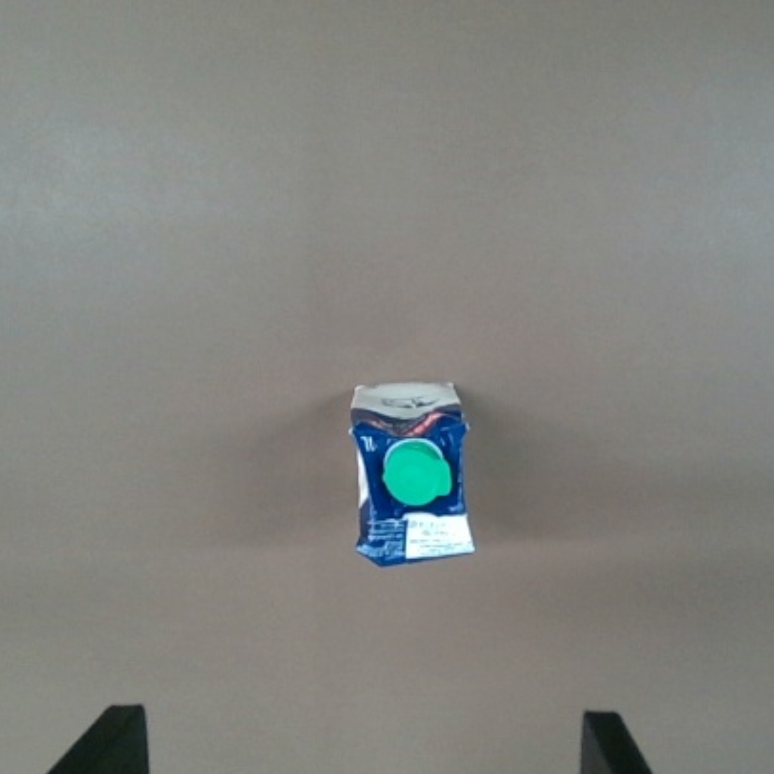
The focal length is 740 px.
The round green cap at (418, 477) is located 22.1 centimetres from the end effector's fingertips.
